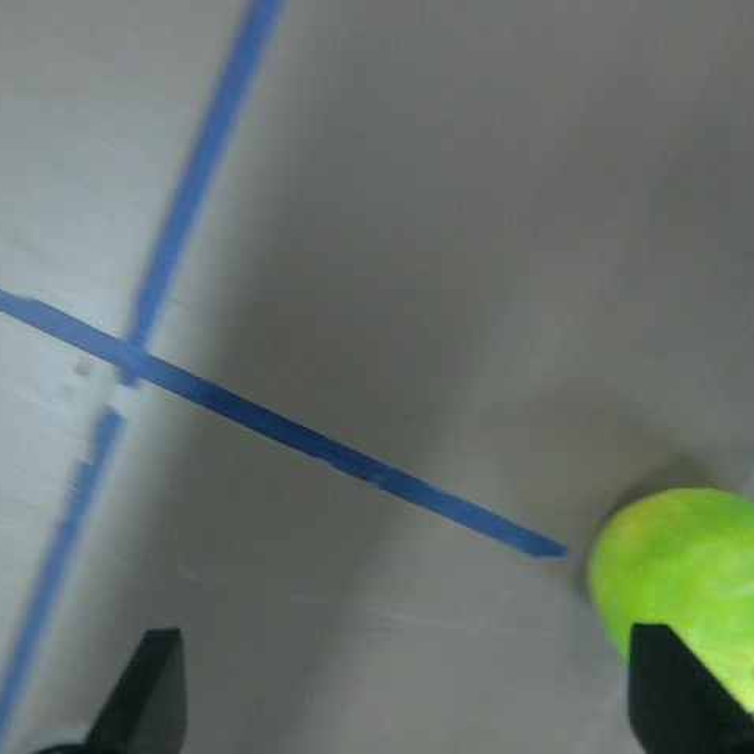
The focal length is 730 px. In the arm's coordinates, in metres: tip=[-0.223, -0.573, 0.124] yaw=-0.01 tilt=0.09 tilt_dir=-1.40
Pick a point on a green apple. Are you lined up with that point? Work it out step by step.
Green apple: pixel (698, 561)
Where the gripper would land: (373, 459)
Offset right in the image ≈ 0.107 m
Offset up in the image ≈ -0.023 m
Image right, in the arm's axes = (cos(yaw), sin(yaw)) = (cos(-0.01), sin(-0.01)) = (1.000, -0.010)
Image up, in the arm's axes = (-sin(yaw), cos(yaw)) = (0.010, 1.000)
Move = offset right * image right + offset up * image up = 0.107 * (1.000, -0.010) + (-0.023) * (0.010, 1.000) = (0.107, -0.024) m
Target = tip + move = (-0.223, -0.573) + (0.107, -0.024) = (-0.116, -0.597) m
Distance to move = sqrt(0.107^2 + (-0.024)^2) = 0.110 m
Lined up (within 0.02 m)? 0.110 >= 0.02, so no
